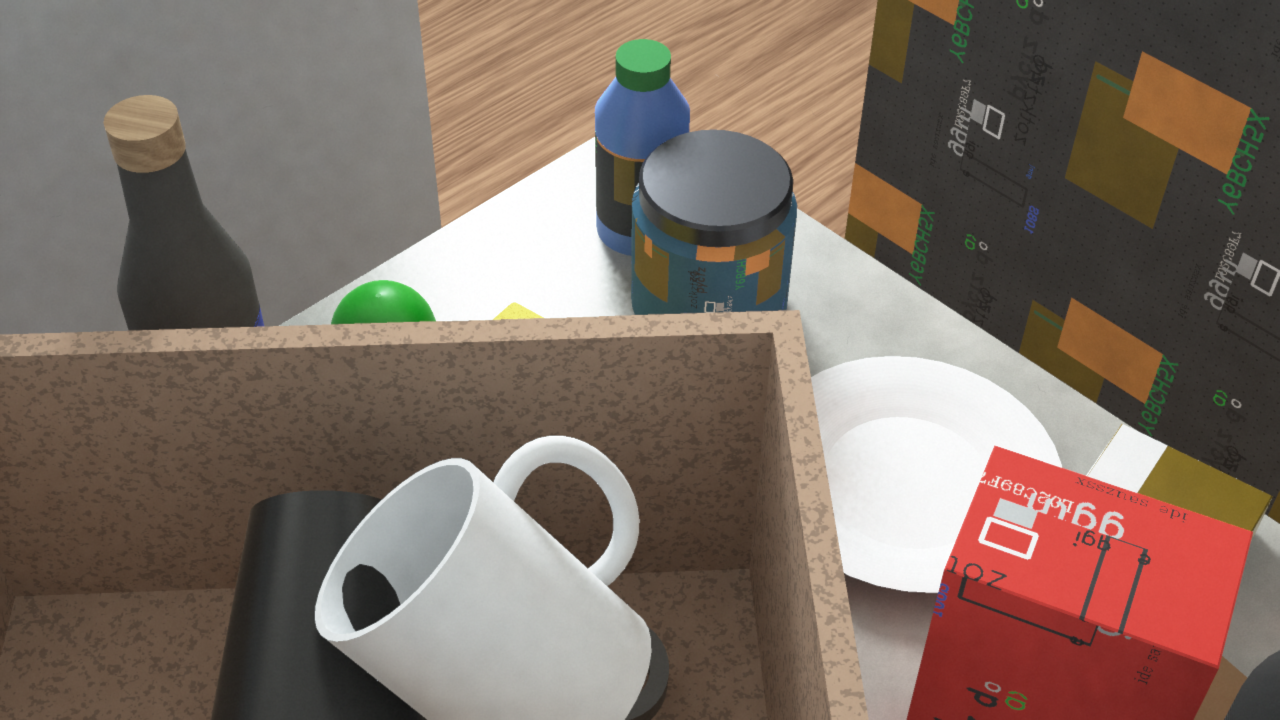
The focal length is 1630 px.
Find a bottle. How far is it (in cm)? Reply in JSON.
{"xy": [632, 132], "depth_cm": 89.2}
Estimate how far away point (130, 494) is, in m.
0.733
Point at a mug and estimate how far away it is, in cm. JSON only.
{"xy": [494, 597], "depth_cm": 57.0}
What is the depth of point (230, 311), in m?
0.732
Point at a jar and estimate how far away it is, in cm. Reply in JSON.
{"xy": [712, 226], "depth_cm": 83.2}
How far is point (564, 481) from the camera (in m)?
0.743
